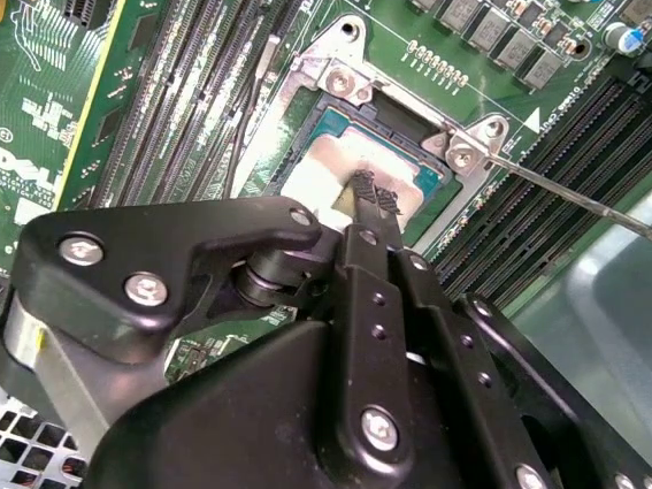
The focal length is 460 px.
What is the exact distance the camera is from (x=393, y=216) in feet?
0.470

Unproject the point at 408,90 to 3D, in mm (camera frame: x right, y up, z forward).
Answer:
(26, 48, 142)

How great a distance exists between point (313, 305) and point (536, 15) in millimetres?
104

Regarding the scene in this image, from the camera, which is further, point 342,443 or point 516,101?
point 516,101

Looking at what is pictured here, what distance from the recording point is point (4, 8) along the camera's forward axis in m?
0.126

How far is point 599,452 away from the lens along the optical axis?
0.277 ft

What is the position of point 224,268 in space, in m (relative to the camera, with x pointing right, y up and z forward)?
(-0.022, -0.005, 0.100)

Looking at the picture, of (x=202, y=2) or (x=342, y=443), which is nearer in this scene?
(x=342, y=443)

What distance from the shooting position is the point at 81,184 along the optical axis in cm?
13.8

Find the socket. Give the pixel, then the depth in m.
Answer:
[311,82], 0.140 m

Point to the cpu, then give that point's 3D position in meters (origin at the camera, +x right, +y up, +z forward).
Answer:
(342, 162), at (0.005, 0.026, 0.148)

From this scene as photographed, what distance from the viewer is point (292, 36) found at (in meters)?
0.133

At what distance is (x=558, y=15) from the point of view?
0.129 meters

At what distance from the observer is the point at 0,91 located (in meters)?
0.145

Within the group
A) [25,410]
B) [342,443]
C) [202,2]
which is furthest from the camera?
[25,410]

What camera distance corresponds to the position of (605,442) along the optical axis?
8.8cm

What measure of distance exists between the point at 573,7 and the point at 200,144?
12.0cm

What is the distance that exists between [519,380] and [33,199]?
170 millimetres

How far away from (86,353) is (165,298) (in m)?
0.013

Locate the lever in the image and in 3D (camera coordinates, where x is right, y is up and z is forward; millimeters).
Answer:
[590, 206], at (62, 9, 106)
